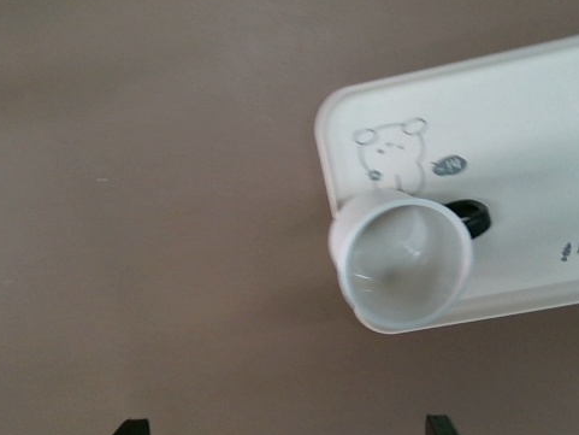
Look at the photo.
* **camera range to the surface at 152,246:** 17.2 inches.
* **camera depth of the surface at 64,417:** 19.4 inches.
* **which nearer the surface at 36,157 or the surface at 439,68:** The surface at 439,68.
* **depth at the surface at 23,194:** 17.4 inches.
* **Euclidean distance the surface at 23,194 to the surface at 36,157:** 1.5 inches.
* **camera depth of the surface at 527,271:** 15.7 inches.
* **the surface at 152,246–the surface at 508,370 distance:** 14.0 inches.
